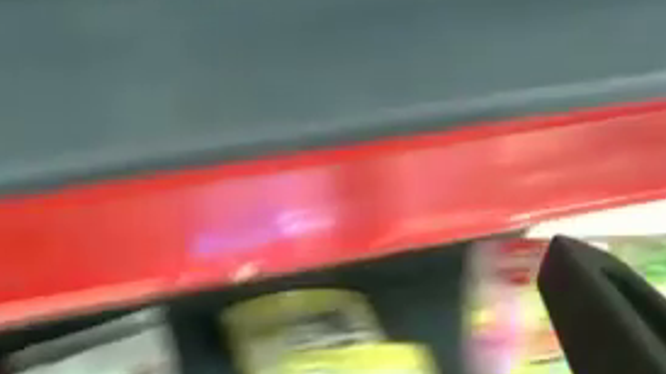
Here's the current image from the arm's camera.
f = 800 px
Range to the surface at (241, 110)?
About 29.2 centimetres
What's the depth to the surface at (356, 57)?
About 33.1 centimetres
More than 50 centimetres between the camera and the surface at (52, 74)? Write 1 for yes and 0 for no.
0
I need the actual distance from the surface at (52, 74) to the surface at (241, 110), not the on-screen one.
About 7.8 centimetres
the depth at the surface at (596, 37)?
About 36.1 centimetres
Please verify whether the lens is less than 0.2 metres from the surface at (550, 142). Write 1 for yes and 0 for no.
0
